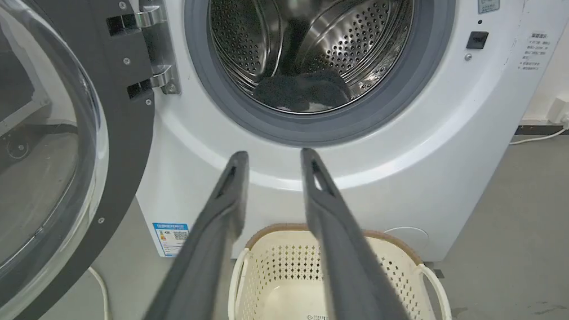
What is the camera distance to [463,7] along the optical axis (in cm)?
32.2

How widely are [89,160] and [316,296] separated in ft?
1.567

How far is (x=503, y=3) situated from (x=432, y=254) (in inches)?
18.53

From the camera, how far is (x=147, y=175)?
0.454m

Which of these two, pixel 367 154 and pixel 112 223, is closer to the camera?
pixel 112 223

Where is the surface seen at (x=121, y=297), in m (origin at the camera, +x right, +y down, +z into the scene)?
(-0.330, 0.279, 0.559)

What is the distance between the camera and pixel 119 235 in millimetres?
662

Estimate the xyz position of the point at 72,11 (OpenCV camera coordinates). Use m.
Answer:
(-0.193, -0.134, 0.225)

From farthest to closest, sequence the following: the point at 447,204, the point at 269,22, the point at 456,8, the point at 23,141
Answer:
the point at 269,22
the point at 447,204
the point at 456,8
the point at 23,141

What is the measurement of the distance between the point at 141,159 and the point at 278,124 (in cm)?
20.5

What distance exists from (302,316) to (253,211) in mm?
221

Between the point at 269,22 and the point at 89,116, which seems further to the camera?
the point at 269,22

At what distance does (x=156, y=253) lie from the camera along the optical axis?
0.632m

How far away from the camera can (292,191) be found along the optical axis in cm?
47.5

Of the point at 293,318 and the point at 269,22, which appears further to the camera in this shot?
the point at 269,22

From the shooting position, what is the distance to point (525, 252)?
25.91 inches

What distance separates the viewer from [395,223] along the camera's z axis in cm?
52.6

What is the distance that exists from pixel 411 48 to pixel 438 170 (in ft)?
0.650

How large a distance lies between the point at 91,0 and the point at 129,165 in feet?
0.615

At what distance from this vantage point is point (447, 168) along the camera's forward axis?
0.447 metres

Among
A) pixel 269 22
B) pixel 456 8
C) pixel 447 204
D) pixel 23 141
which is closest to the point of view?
pixel 23 141

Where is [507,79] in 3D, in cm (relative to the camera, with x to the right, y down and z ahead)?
(29.3, -10.5, 35.7)

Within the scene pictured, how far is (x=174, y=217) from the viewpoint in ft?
1.702
